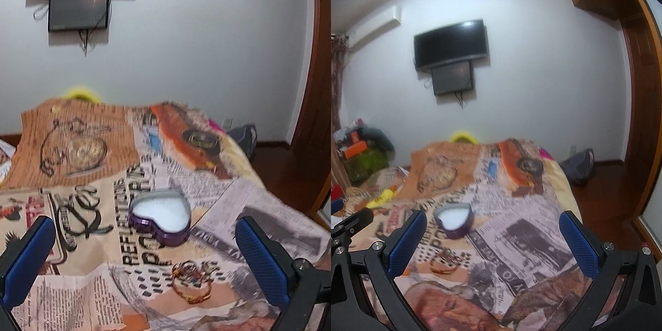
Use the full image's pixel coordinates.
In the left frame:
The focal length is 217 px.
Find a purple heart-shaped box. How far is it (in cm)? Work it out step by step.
Pixel: (161, 218)
Edge pixels: (129, 216), (191, 218)
Size in the image = √((191 - 129)² + (218 - 216)²) = 62 px
Real size ≈ 9.6 cm
Depth = focal length · real size / size in the image = 217 · 9.6 / 62 = 33.6 cm
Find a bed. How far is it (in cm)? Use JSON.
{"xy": [215, 183], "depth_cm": 43.8}
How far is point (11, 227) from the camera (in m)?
0.30
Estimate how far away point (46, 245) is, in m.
0.09
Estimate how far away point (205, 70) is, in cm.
152.5
